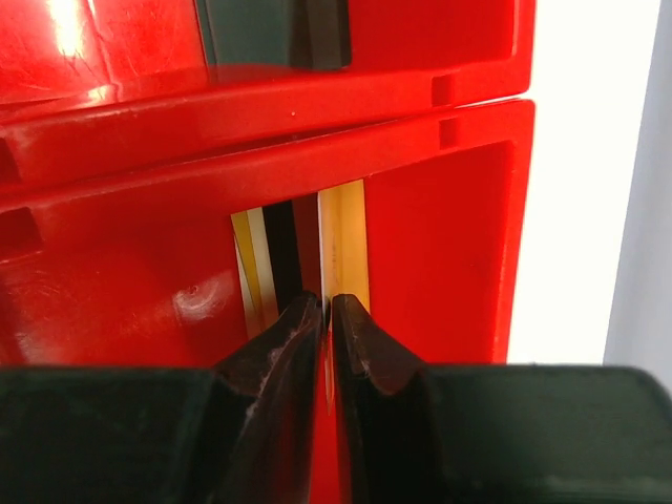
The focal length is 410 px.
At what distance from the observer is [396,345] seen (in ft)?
0.301

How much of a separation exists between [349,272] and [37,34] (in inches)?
5.27

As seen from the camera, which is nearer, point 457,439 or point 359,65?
point 457,439

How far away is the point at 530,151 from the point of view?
0.383 ft

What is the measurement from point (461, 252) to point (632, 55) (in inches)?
10.03

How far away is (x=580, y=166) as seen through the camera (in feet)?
0.940

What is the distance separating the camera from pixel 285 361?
0.081 metres

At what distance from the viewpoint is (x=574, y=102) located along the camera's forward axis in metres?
0.261

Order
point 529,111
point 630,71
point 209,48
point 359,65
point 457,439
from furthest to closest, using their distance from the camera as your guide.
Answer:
point 630,71 > point 359,65 > point 209,48 > point 529,111 > point 457,439

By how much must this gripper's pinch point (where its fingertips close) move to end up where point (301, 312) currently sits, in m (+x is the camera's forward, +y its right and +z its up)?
(-0.033, -0.006, 0.001)

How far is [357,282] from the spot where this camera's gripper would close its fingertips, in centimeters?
4.3

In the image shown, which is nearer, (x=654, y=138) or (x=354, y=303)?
(x=354, y=303)

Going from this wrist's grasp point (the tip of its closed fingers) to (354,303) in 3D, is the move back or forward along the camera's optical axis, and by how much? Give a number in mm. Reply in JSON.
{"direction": "back", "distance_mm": 23}

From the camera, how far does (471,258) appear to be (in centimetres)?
13.6

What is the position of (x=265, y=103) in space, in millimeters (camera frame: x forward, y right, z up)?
(74, -12, 26)

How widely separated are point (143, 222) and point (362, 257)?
12.8cm

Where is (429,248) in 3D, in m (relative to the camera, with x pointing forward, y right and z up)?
(0.151, 0.035, 0.000)

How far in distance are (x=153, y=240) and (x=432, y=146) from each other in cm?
9.9

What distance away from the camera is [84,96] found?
117 mm

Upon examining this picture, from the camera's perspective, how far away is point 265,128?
7.6 centimetres

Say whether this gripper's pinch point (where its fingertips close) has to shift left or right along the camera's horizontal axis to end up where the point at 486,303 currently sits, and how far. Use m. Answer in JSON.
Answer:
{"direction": "right", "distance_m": 0.054}

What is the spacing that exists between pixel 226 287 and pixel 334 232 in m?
0.050

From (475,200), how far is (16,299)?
0.476 feet

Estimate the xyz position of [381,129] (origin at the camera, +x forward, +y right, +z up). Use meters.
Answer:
(0.088, 0.010, 0.025)

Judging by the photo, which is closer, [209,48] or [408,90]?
[408,90]

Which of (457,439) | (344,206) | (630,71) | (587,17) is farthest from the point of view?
(630,71)

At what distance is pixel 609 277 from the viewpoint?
36.8 cm
